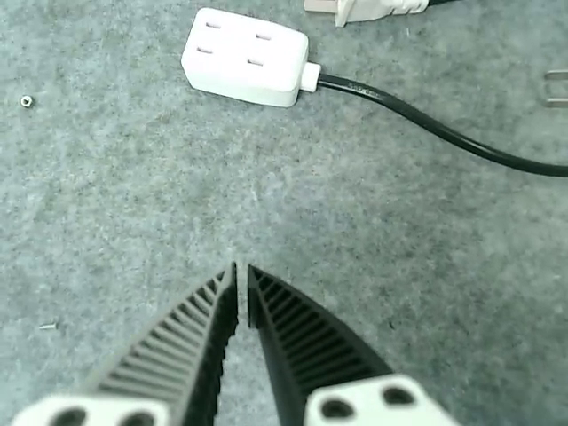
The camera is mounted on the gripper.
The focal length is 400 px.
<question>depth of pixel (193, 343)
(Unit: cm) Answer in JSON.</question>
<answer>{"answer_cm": 9.2}</answer>
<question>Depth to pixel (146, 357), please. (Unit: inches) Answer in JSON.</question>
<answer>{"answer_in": 3.5}</answer>
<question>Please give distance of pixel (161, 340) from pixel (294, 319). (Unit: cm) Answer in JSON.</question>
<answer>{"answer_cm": 3.3}</answer>
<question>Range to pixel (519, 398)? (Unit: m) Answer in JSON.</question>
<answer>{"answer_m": 0.176}</answer>
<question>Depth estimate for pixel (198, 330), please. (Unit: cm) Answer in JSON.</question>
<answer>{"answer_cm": 9.6}</answer>
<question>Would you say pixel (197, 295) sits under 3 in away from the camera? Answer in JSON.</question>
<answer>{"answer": false}</answer>
